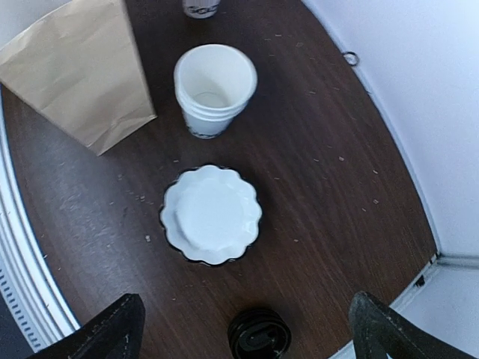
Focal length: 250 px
the black domed lid at column 258, row 333 sideways distance from gripper	2.0 cm to the right.
the scalloped white bowl at column 210, row 215 offset from gripper (L/R)	5.0 cm to the left.
fingers-to-black domed lid at column 258, row 333 vertical offset, tool frame	24.7 cm down.
approach-axis distance from the jaw tips to the black domed lid at column 258, row 333	14.0 cm.
the scalloped white bowl at column 210, row 215 approach depth from the fingertips	25.5 cm.
